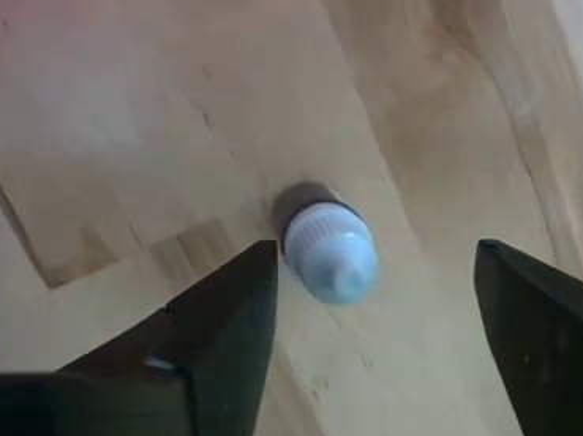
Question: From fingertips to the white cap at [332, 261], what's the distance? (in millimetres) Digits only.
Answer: 12

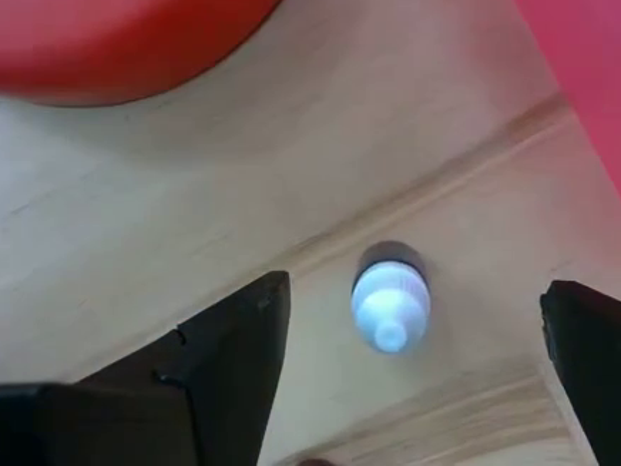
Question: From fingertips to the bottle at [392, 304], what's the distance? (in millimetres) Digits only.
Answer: 7

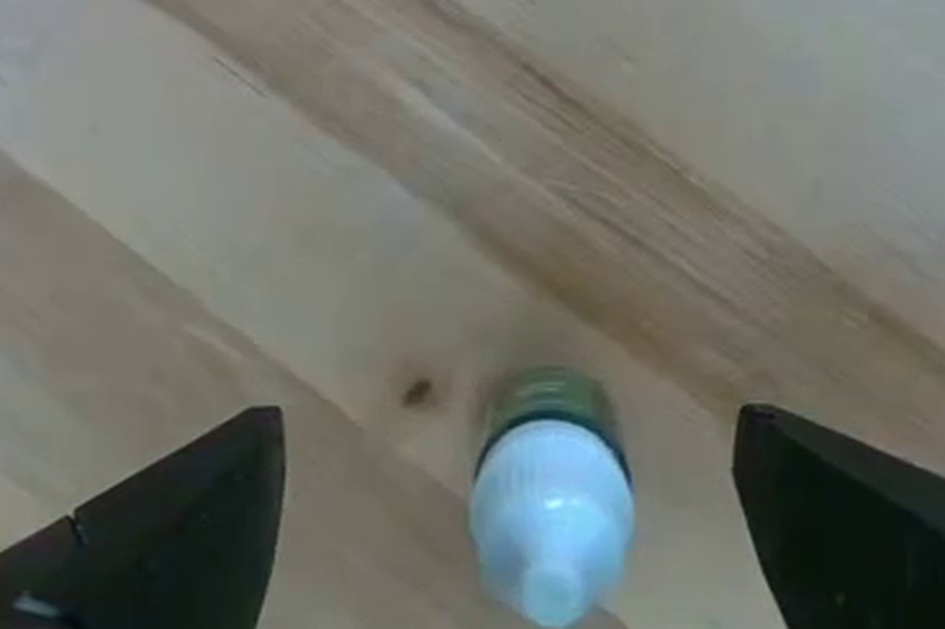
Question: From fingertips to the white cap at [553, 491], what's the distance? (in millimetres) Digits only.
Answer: 25

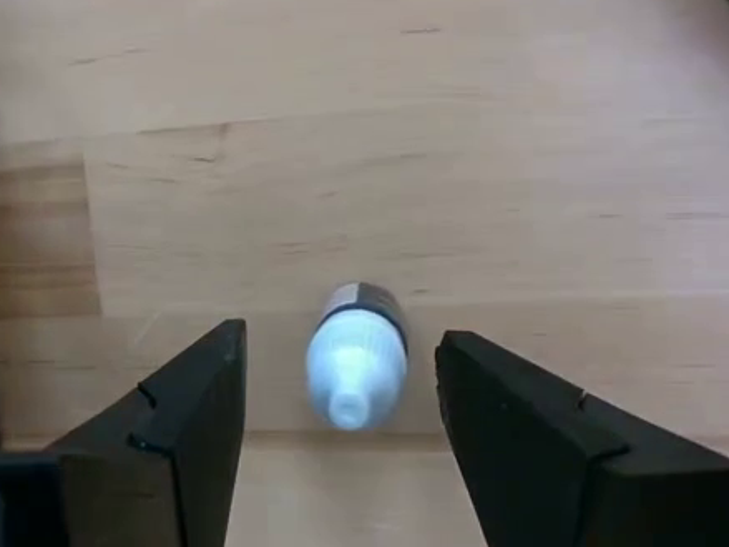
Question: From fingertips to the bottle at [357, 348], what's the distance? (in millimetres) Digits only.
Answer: 20

